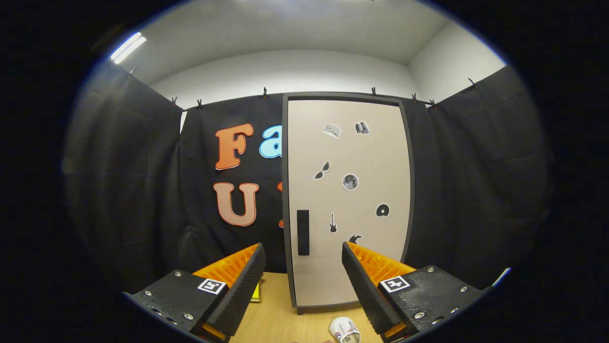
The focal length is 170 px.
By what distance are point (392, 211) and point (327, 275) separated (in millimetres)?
275

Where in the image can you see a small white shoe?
(344, 332)

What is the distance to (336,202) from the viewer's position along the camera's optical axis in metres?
0.395

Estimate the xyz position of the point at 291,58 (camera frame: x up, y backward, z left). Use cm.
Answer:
(143.9, -144.7, 14.9)

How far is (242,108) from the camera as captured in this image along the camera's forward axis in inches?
36.18

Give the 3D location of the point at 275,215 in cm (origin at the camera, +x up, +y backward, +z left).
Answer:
(-26.6, -84.8, 15.4)

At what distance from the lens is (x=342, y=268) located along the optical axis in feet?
1.253

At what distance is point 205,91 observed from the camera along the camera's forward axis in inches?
54.13

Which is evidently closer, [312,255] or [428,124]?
[312,255]

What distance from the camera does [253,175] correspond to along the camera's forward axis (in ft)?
2.857

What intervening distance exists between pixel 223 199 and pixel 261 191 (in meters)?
0.232

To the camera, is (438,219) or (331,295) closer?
(331,295)

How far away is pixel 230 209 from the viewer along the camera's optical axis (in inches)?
33.35

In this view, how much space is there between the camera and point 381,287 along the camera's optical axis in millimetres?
65

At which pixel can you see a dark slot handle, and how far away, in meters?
[303, 232], 0.373 meters

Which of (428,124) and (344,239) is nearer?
(344,239)

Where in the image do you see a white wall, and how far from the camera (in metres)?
(280, 72), 1.418 metres

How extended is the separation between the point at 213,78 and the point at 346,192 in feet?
6.469

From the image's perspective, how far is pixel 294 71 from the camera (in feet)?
4.676

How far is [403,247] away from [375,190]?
0.234m
